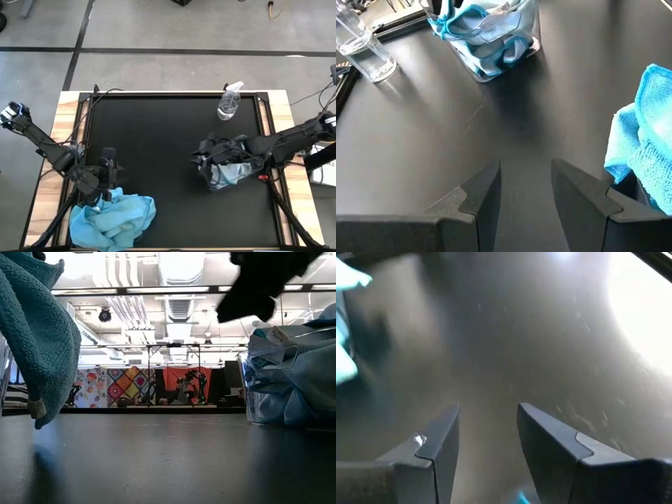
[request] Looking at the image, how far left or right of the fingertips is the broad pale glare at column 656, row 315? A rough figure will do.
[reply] 0.26 m right
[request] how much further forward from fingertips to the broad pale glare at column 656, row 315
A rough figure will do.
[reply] 0.25 m
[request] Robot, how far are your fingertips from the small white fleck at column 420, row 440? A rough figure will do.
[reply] 0.05 m
